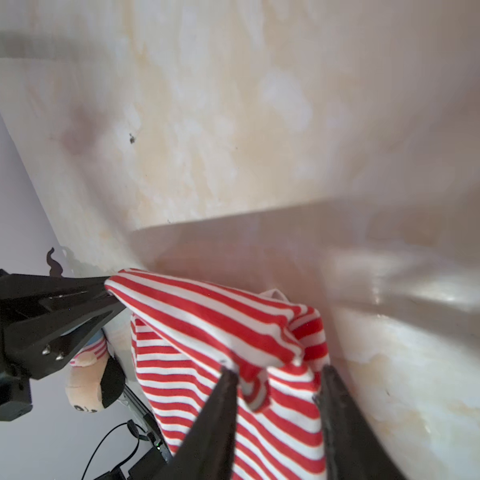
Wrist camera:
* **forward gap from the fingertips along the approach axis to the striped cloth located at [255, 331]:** 1.5 cm
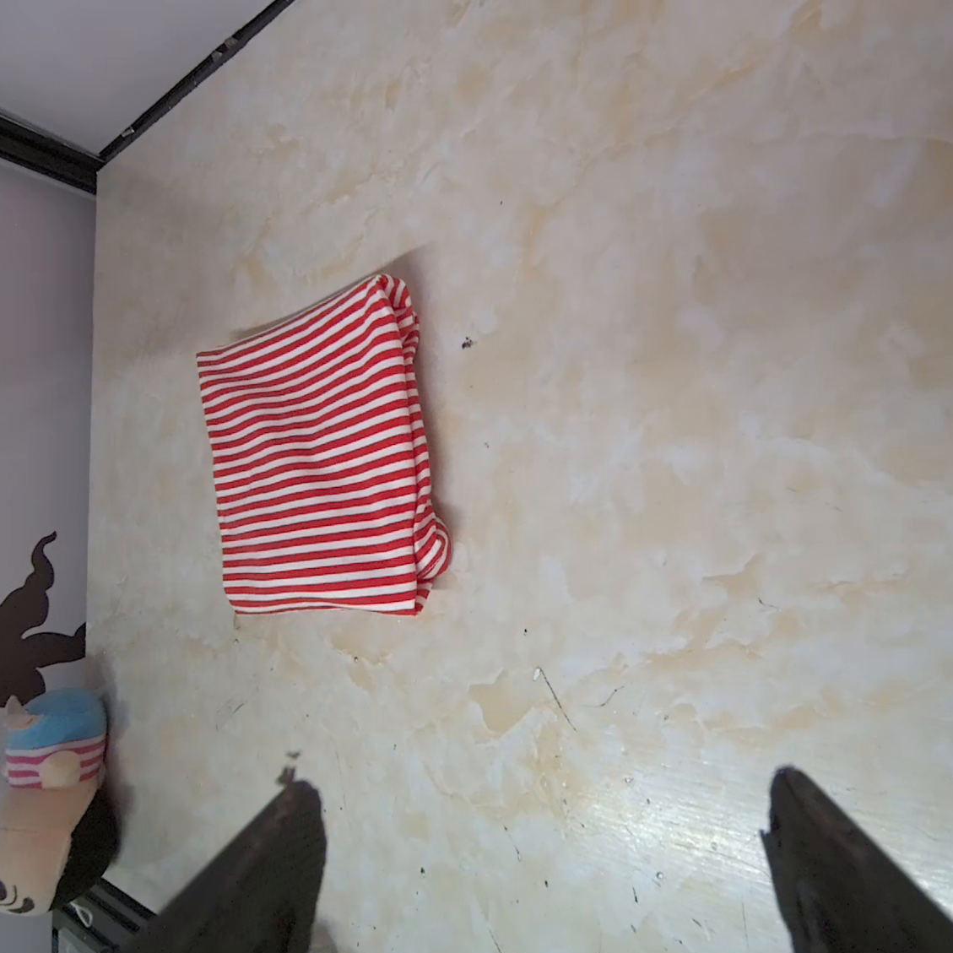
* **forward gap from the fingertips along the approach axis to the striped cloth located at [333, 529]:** 25.4 cm
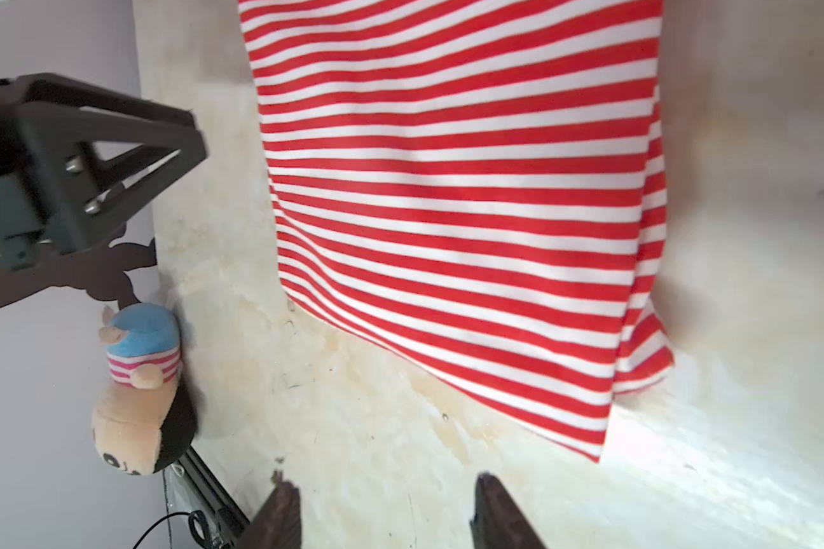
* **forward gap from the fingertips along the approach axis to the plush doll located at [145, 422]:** 26.4 cm
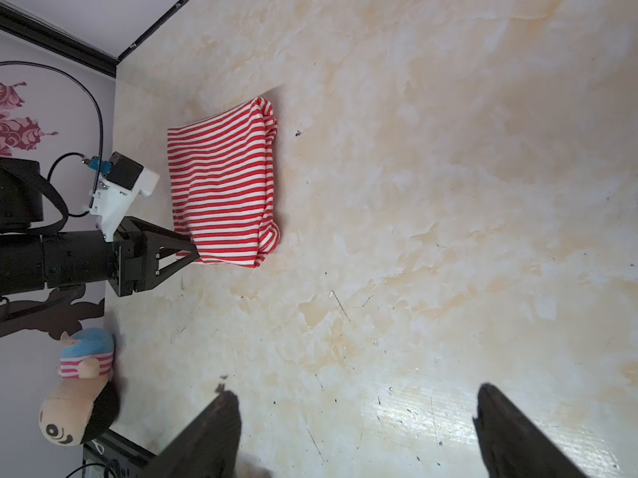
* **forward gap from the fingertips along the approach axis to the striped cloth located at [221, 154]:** 33.8 cm
